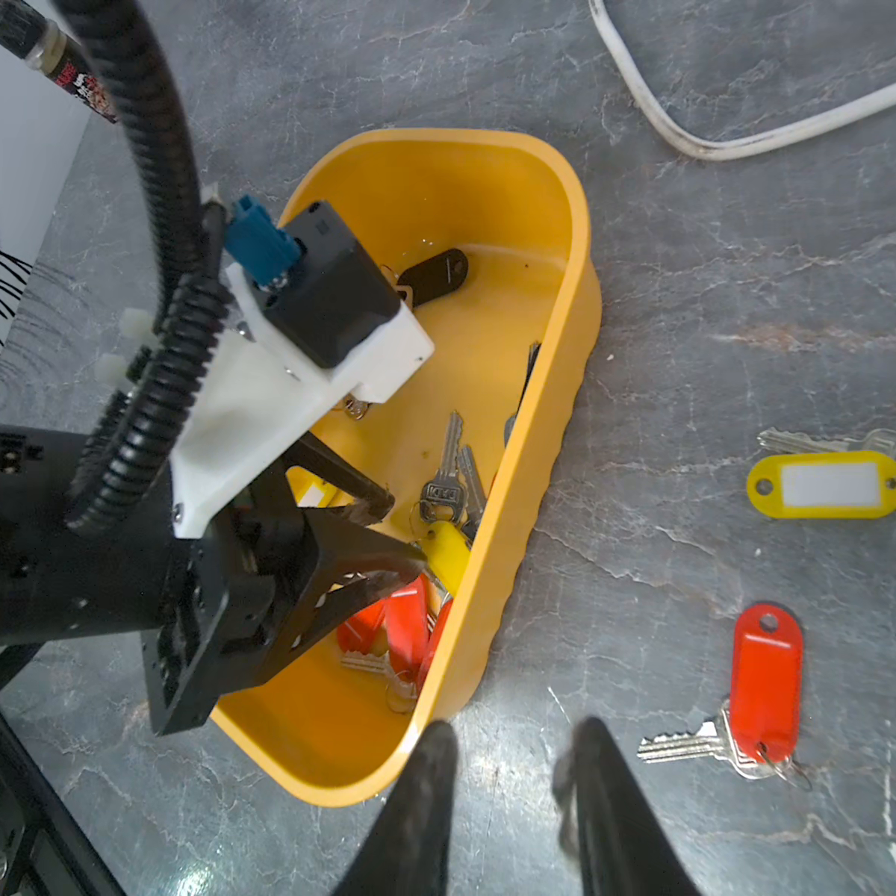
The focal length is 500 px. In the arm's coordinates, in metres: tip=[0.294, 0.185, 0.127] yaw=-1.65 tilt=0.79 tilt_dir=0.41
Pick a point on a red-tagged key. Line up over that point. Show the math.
Red-tagged key: pixel (764, 701)
Spot straight below the gripper: (646, 645)
Offset right in the image ~ 0.041 m
Offset up in the image ~ -0.014 m
Image right, in the arm's axes = (cos(yaw), sin(yaw)) = (cos(-1.65), sin(-1.65)) = (-0.079, -0.997)
Image up, in the arm's axes = (-sin(yaw), cos(yaw)) = (0.997, -0.079)
Move = offset right * image right + offset up * image up = 0.041 * (-0.079, -0.997) + (-0.014) * (0.997, -0.079) = (-0.017, -0.040) m
New position = tip + move = (0.294, 0.185) + (-0.017, -0.040) = (0.277, 0.145) m
Distance to move = sqrt((-0.017)**2 + (-0.040)**2) = 0.043 m
Lined up to begin with (within 0.02 m)? 0.043 >= 0.02, so no
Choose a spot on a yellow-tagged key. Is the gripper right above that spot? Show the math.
Yellow-tagged key: pixel (839, 483)
Spot straight below the gripper: (646, 645)
Offset right in the image ~ 0.072 m
Offset up in the image ~ 0.057 m
Image right, in the arm's axes = (cos(yaw), sin(yaw)) = (cos(-1.65), sin(-1.65)) = (-0.079, -0.997)
Image up, in the arm's axes = (-sin(yaw), cos(yaw)) = (0.997, -0.079)
Move = offset right * image right + offset up * image up = 0.072 * (-0.079, -0.997) + 0.057 * (0.997, -0.079) = (0.051, -0.076) m
New position = tip + move = (0.294, 0.185) + (0.051, -0.076) = (0.345, 0.109) m
Distance to move = sqrt(0.051**2 + (-0.076)**2) = 0.092 m
Lined up (within 0.02 m)? 0.092 >= 0.02, so no
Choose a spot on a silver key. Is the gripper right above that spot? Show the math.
Silver key: pixel (441, 493)
Spot straight below the gripper: (646, 645)
Offset right in the image ~ -0.094 m
Offset up in the image ~ 0.061 m
Image right, in the arm's axes = (cos(yaw), sin(yaw)) = (cos(-1.65), sin(-1.65)) = (-0.079, -0.997)
Image up, in the arm's axes = (-sin(yaw), cos(yaw)) = (0.997, -0.079)
Move = offset right * image right + offset up * image up = -0.094 * (-0.079, -0.997) + 0.061 * (0.997, -0.079) = (0.068, 0.089) m
New position = tip + move = (0.294, 0.185) + (0.068, 0.089) = (0.362, 0.274) m
Distance to move = sqrt(0.068**2 + 0.089**2) = 0.112 m
Lined up (within 0.02 m)? 0.112 >= 0.02, so no
